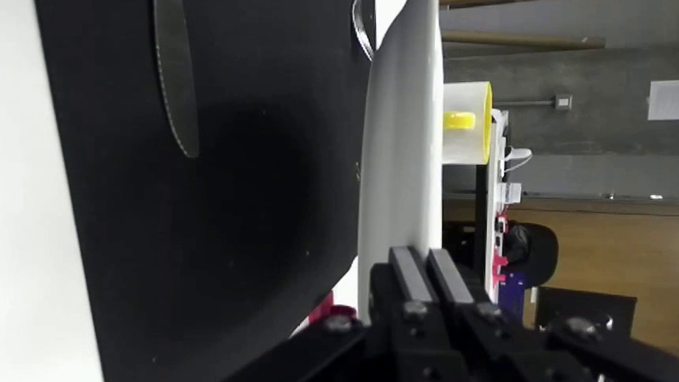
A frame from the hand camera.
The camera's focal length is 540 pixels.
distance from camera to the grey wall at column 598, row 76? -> 409.0cm
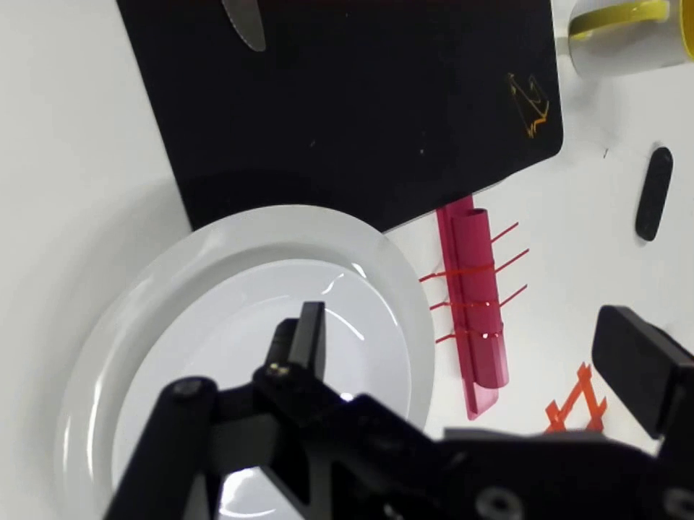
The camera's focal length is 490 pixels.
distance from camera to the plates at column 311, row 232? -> 28.8cm
